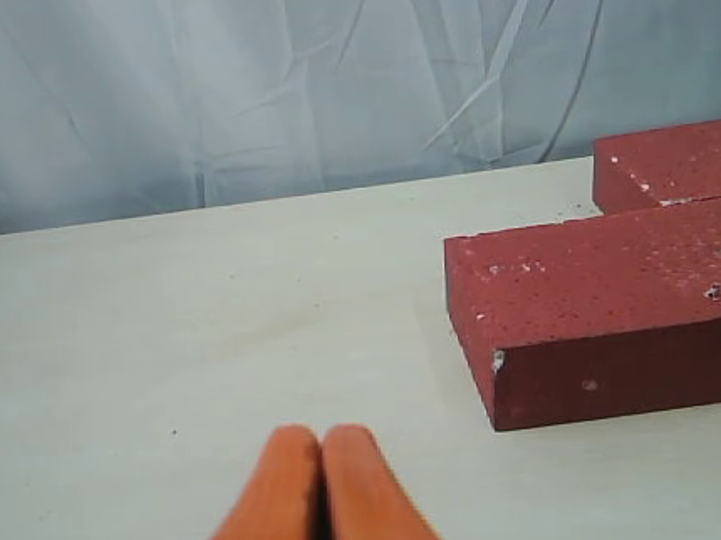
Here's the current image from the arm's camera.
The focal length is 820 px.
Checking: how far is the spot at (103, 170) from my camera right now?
72.9 cm
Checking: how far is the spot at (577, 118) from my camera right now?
73.7 cm
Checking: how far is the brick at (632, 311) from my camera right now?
40.8 cm
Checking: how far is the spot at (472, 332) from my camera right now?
43.9 cm
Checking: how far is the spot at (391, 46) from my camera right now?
69.0 cm
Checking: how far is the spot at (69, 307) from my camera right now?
56.9 cm
